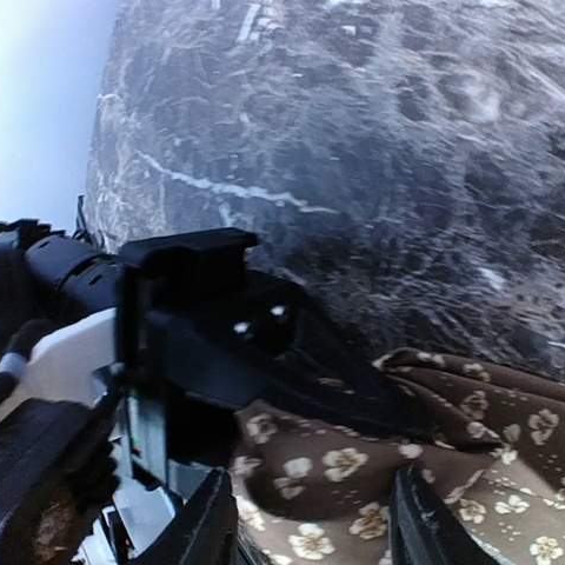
**Question:** The fabric at (556, 476): nearer than 80 mm to the end effector's fingertips?
a. No b. Yes
**Answer:** b

